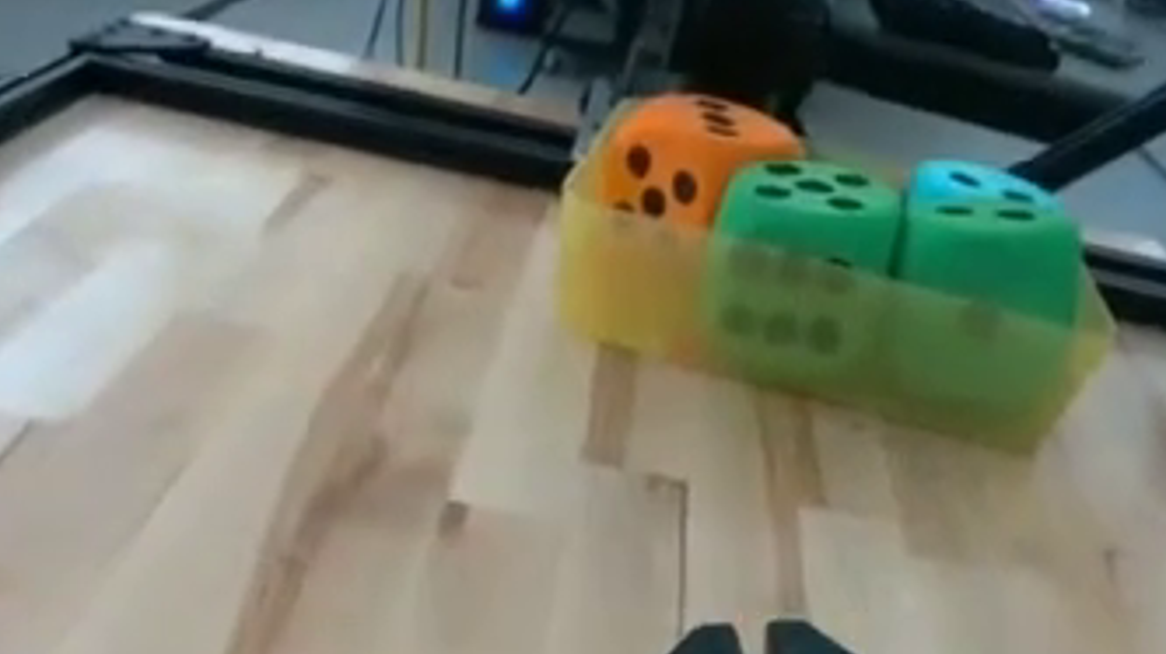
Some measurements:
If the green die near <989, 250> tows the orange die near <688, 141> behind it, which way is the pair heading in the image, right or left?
Right.
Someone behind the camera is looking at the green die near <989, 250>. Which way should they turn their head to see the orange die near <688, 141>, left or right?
Left.
